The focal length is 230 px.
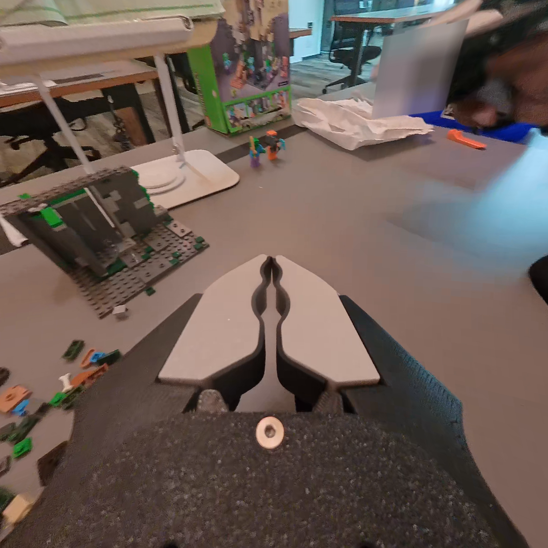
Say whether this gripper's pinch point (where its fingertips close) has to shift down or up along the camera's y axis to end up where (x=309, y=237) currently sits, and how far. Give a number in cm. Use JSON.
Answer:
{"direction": "up", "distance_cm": 3.5}

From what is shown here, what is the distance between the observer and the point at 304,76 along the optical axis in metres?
4.02

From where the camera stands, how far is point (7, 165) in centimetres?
207.8

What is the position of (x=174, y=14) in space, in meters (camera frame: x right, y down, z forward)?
(-0.116, -0.304, 0.269)

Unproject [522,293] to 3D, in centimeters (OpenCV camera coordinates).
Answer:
(23.3, 1.8, 21.6)

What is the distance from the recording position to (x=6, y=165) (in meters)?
2.08

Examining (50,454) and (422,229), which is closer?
(50,454)

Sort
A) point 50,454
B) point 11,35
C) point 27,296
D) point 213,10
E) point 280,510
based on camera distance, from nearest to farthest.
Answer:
1. point 280,510
2. point 50,454
3. point 11,35
4. point 27,296
5. point 213,10

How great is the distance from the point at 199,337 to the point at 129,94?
1.76 meters

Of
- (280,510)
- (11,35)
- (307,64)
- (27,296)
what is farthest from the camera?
(307,64)

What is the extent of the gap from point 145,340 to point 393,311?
0.661ft

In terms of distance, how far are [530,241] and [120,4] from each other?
1.668 feet

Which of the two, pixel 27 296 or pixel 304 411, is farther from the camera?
pixel 27 296

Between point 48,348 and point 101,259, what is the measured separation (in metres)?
0.09

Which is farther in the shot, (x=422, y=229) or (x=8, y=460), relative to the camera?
(x=422, y=229)

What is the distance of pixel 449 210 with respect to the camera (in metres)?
0.30

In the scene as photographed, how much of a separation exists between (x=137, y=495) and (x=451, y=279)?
27.8 centimetres

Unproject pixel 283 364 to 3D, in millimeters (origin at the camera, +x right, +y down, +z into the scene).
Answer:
(3, 28, 71)

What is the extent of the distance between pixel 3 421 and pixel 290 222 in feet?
0.99

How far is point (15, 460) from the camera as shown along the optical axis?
147mm

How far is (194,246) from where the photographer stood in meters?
0.27

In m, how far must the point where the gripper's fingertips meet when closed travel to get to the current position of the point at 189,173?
0.32

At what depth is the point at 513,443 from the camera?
0.14 m

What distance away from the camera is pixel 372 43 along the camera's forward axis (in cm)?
357.2

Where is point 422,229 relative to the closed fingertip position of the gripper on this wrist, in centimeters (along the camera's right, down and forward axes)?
(18.2, -4.6, 13.6)

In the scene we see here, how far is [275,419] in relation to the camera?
52 mm

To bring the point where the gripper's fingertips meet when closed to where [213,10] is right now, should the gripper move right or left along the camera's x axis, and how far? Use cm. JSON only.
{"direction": "left", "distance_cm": 7.8}
